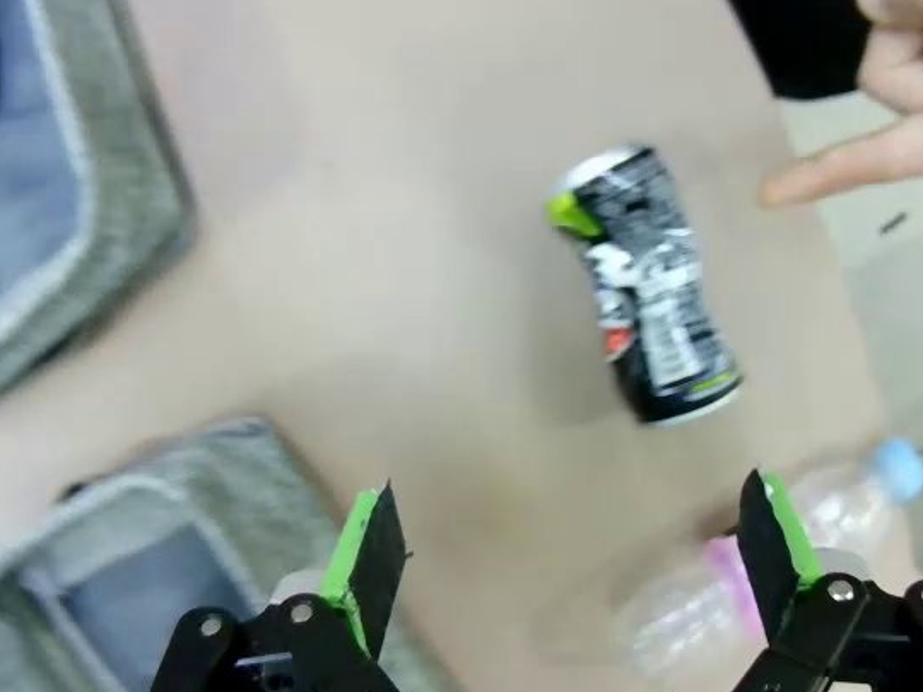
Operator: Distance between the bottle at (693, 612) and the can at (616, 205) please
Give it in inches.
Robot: It comes to 7.3 inches.
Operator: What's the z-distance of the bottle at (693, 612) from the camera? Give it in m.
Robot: That's 0.264 metres.
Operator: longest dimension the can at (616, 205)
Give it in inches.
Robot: Maybe 4.2 inches.
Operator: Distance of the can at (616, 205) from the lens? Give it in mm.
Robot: 232 millimetres.
